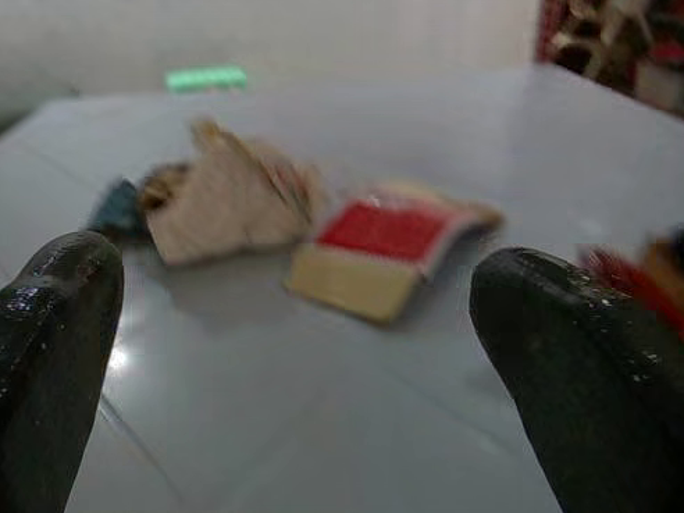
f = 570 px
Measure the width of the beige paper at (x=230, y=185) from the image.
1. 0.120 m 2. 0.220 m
1
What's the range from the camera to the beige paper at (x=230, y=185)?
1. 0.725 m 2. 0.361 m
2
